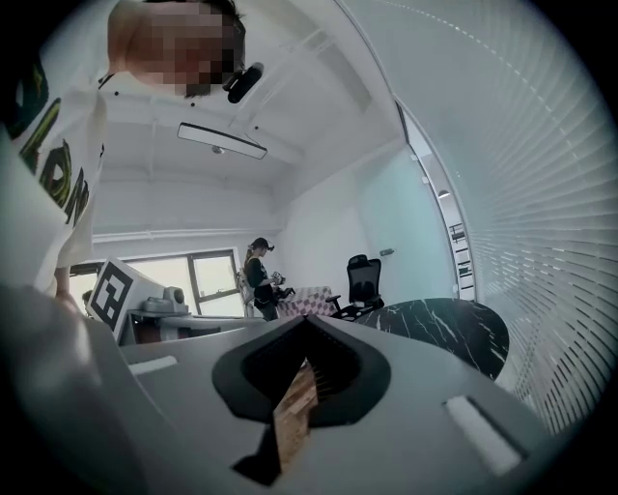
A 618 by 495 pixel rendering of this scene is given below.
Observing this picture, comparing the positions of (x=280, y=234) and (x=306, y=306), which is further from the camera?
(x=280, y=234)

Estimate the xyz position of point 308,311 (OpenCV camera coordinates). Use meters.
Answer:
(-0.004, 0.813, 1.655)

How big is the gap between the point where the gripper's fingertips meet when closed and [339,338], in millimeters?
41

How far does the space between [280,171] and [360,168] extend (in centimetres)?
206.3

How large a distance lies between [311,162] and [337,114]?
3.536ft

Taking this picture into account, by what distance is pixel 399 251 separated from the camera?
182.5cm

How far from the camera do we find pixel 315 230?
284.8 cm

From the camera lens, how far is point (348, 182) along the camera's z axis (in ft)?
7.531

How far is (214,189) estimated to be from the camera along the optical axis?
2746 mm

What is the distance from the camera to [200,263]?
8.462 ft

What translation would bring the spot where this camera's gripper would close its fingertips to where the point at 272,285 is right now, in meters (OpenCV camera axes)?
(-0.482, 0.511, 1.795)

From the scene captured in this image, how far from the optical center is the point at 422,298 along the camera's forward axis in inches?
63.32

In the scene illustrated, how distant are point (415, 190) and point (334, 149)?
1.635 m

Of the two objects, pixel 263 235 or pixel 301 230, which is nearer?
pixel 301 230

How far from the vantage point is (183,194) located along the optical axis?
225.8 centimetres

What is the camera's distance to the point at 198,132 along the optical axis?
3.886 ft

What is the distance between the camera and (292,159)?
2.788 meters

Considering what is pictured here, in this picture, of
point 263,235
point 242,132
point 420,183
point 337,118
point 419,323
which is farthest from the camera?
point 263,235

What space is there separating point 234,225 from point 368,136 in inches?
112.24

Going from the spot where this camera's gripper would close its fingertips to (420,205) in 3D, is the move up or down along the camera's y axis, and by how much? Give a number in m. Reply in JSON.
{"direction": "up", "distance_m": 0.558}

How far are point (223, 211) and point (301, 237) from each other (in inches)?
70.09

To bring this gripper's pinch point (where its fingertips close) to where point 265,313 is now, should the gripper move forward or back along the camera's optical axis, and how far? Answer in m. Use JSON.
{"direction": "forward", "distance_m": 1.562}

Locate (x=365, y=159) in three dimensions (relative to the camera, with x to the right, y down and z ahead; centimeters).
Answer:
(90.5, -135.9, 205.2)

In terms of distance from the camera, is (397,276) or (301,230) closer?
(397,276)

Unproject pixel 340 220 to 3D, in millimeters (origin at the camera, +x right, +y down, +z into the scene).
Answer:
(542, -399, 2454)

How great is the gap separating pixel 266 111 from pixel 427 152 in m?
2.536

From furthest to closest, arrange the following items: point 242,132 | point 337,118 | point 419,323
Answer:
point 337,118, point 242,132, point 419,323
